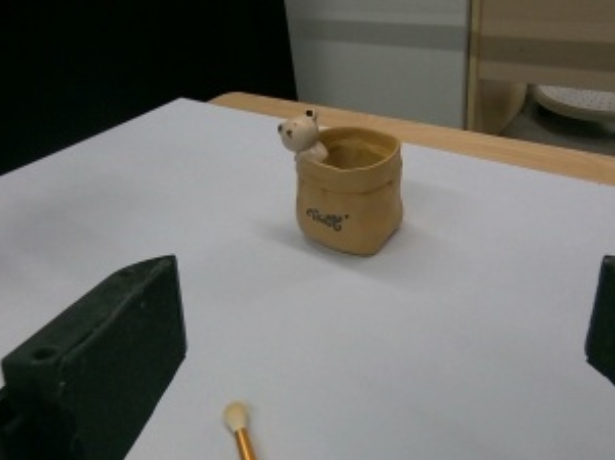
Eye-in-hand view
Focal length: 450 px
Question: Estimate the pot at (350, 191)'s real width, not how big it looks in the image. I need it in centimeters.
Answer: approx. 7.5 cm

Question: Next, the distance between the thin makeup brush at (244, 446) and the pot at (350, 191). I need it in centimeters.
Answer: approx. 17.0 cm

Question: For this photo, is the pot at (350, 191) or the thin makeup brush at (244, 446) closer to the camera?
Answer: the thin makeup brush

